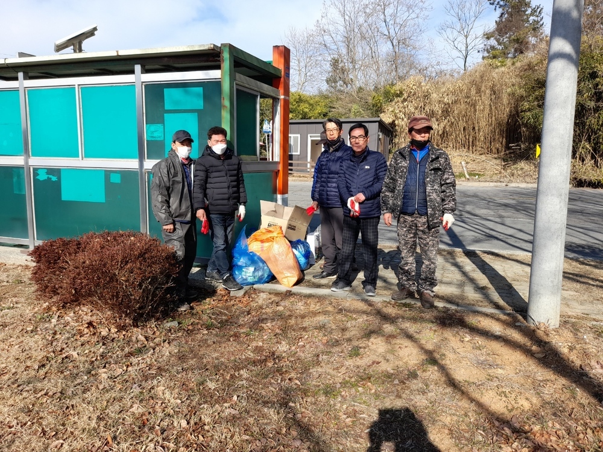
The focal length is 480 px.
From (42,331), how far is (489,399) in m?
3.70

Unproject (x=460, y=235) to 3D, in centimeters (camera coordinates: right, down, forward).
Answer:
(315, 20, 942)

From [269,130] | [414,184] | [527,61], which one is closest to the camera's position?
[414,184]

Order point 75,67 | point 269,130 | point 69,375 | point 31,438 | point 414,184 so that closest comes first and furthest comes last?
point 31,438 < point 69,375 < point 414,184 < point 75,67 < point 269,130

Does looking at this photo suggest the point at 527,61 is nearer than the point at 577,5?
No

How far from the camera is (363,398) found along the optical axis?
10.7 feet

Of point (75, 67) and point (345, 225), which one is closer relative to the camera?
point (345, 225)

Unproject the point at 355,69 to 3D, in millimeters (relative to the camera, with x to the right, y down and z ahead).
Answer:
(4486, -13006, 39562)

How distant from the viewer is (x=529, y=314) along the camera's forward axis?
4.38 metres

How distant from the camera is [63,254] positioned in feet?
15.5

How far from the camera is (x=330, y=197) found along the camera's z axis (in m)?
5.94

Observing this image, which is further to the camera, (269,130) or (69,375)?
(269,130)

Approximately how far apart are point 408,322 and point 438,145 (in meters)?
26.8

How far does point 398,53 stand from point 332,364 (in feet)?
127

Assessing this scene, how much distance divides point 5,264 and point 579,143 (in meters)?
23.2

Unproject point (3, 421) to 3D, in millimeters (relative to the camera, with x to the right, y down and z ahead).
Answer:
(-1827, 1199, 2916)

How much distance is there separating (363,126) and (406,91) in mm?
27323

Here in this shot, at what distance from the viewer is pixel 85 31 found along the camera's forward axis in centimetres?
737

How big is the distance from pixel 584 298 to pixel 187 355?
423 centimetres

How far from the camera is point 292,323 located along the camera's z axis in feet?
14.9

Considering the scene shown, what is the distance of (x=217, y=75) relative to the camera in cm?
587

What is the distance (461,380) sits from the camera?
345 centimetres

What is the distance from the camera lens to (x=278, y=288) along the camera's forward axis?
544 cm
